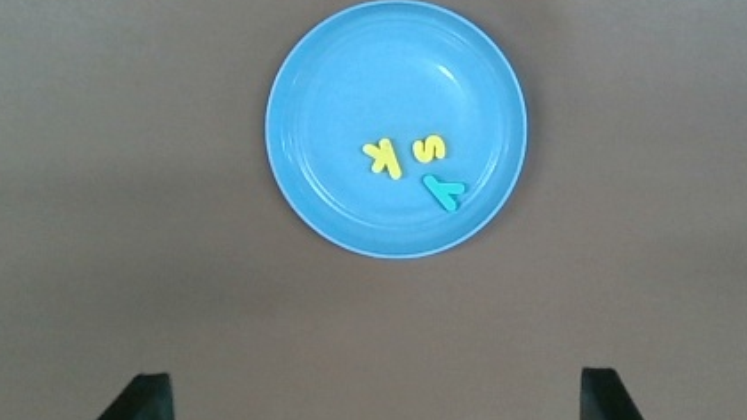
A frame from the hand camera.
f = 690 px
What forward distance along the gripper's pointing direction separates the fingertips from the blue plate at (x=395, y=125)? (Unit: centimeters)
37.8 cm
does the gripper's pointing line pass within 1 cm of the blue plate
Reply YES or NO.
NO
